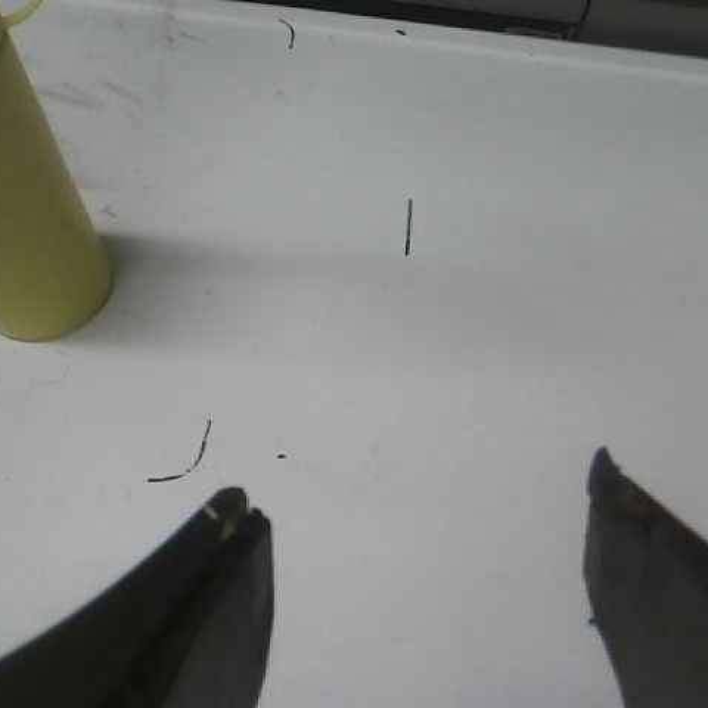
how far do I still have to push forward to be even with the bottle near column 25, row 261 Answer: 7.4 inches or so.
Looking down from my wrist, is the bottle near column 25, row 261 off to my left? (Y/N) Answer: Y
